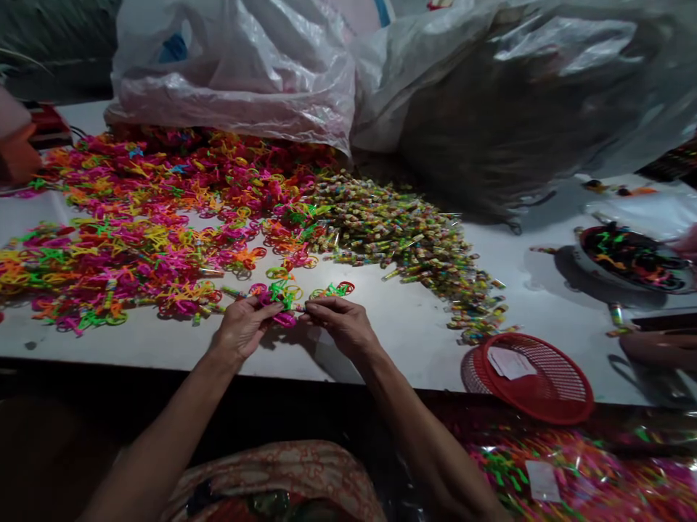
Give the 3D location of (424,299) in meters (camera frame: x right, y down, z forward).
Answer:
(0.130, 0.097, 0.478)

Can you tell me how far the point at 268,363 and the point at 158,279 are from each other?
249 mm

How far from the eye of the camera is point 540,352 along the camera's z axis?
1.468ft

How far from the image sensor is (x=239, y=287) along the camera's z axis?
0.38 metres

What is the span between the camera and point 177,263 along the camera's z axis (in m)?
0.33

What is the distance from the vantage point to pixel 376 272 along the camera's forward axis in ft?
1.58

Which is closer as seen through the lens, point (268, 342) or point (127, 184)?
point (268, 342)

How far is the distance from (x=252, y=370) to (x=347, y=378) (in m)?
0.14

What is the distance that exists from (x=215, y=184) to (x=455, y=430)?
0.84 m

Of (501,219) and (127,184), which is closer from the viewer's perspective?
(127,184)

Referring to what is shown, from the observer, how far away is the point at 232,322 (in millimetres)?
252

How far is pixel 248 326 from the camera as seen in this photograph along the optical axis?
0.836 feet

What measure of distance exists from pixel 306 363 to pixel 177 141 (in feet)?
2.30

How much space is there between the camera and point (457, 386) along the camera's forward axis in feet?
1.28

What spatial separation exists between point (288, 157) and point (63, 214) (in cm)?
53.2

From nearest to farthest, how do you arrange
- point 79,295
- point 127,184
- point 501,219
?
point 79,295 → point 127,184 → point 501,219

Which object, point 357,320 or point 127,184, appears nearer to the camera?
point 357,320

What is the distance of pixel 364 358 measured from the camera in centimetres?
29.9

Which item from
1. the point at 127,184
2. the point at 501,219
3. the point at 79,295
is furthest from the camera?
the point at 501,219

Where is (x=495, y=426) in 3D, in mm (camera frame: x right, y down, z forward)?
(256, 408, 506)

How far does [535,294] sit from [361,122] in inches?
24.83

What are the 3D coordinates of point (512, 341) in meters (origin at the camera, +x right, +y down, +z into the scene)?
(0.255, 0.177, 0.458)

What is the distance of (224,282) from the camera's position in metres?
0.38
